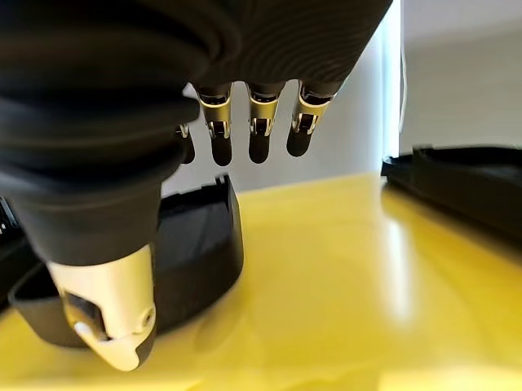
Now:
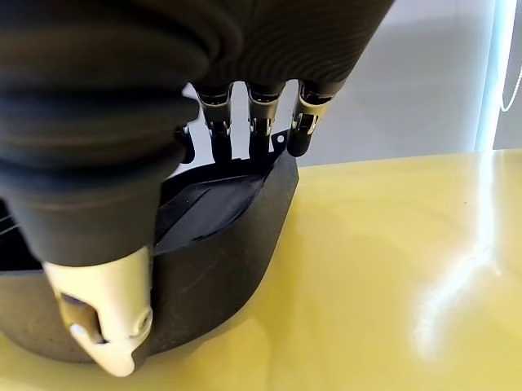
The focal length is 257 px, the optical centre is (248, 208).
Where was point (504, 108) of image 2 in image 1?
[400, 129]
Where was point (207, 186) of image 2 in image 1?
hidden
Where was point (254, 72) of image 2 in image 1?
on the gripper
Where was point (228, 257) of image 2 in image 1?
hidden
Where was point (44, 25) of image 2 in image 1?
on the gripper
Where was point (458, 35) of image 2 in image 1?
[356, 73]
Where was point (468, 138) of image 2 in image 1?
[376, 156]
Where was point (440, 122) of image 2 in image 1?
[352, 144]
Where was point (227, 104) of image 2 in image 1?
on the gripper
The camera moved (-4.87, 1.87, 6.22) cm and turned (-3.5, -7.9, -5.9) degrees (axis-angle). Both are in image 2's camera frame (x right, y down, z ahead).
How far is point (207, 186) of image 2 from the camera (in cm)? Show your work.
In image 1: hidden, so can't triangulate
Estimated depth ~ 30.4 cm
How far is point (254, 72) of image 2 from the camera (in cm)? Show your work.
In image 1: it moves with the camera, so can't triangulate
Estimated depth ~ 8.2 cm
